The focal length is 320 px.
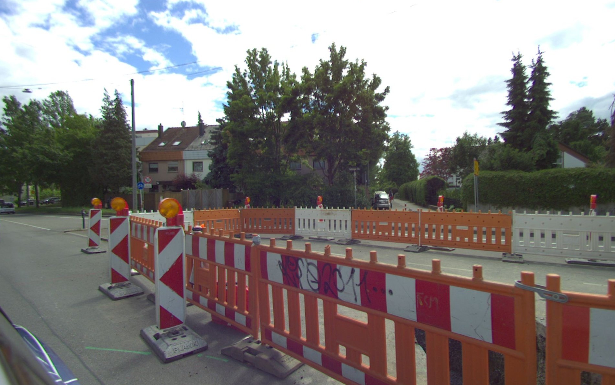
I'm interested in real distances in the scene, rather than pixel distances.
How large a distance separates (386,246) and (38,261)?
9.34 meters

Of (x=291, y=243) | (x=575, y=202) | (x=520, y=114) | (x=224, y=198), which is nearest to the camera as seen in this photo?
(x=291, y=243)

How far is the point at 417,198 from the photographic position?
35980 mm

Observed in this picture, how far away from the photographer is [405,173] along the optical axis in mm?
68732

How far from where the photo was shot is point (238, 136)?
20445 mm

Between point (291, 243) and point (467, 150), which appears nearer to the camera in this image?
point (291, 243)

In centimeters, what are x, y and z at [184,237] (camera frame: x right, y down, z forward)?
(-375, 133, 976)

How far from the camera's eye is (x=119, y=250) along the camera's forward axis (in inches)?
384

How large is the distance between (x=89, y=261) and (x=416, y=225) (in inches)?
343

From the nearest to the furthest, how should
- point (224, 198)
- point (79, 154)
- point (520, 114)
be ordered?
point (520, 114) → point (224, 198) → point (79, 154)

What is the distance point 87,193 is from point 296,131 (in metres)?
34.0

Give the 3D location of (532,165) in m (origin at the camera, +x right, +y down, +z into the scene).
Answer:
(10.75, -1.28, 15.70)

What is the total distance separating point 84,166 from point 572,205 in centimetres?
4533

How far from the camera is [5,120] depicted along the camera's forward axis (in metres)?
52.7

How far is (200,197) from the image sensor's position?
1013 inches

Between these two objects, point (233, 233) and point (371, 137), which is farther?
point (371, 137)

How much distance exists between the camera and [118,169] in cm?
3712

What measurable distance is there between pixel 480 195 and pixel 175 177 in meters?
34.0

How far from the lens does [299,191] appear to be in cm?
2128

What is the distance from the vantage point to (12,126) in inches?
2026

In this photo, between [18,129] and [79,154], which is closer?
[79,154]

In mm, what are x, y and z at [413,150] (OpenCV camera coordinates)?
(22646, -8769, 69614)

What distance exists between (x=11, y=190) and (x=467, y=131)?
6781 centimetres
